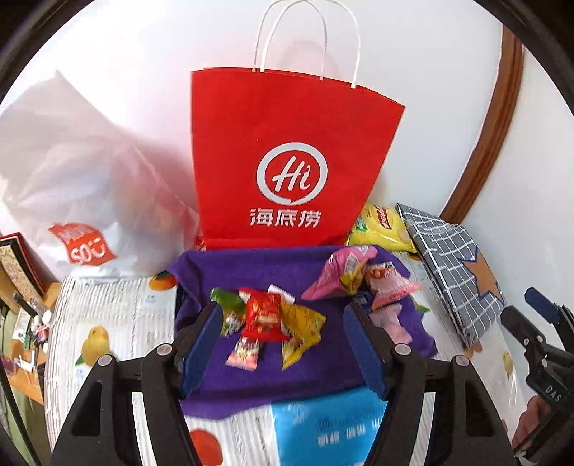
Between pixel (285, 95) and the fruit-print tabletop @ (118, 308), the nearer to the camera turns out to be pixel (285, 95).
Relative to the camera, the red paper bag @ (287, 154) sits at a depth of 22.5 cm.
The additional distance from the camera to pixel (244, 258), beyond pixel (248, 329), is 9.0 cm.
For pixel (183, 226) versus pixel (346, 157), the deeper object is pixel (183, 226).
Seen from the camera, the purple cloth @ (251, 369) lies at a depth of 23.3 cm.
